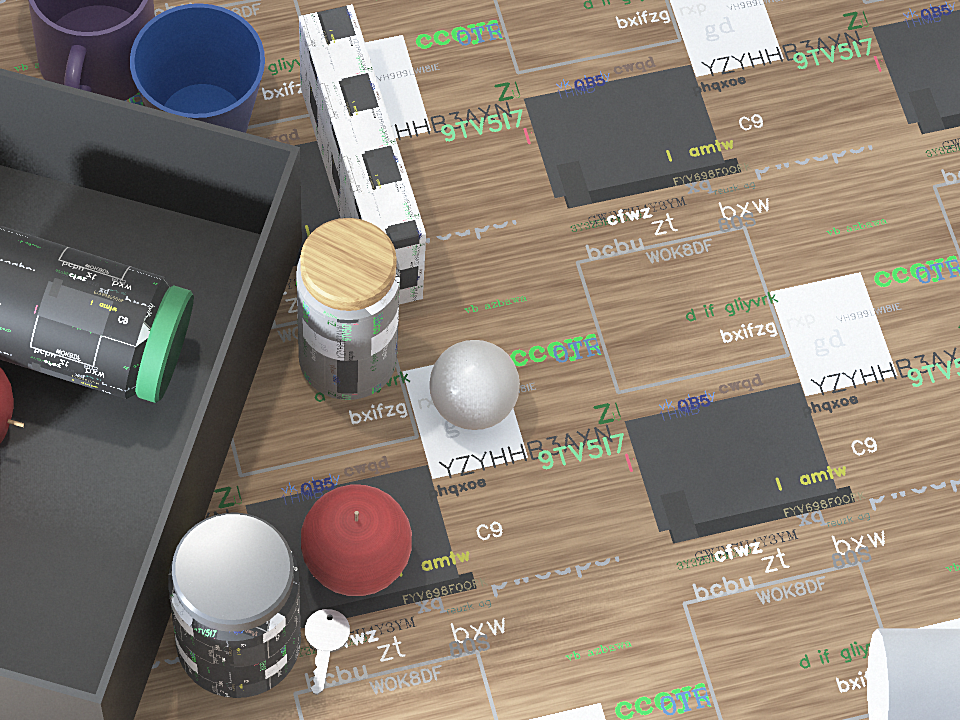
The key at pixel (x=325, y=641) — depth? Roughly 187 centimeters.
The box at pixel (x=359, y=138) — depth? Roughly 193 centimeters.
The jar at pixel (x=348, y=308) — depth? Roughly 184 centimeters.
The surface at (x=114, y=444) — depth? Roughly 193 centimeters.
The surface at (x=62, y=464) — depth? Roughly 192 centimeters.
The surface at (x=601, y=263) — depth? Roughly 200 centimeters.
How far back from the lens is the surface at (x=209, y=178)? That's 195 centimeters.
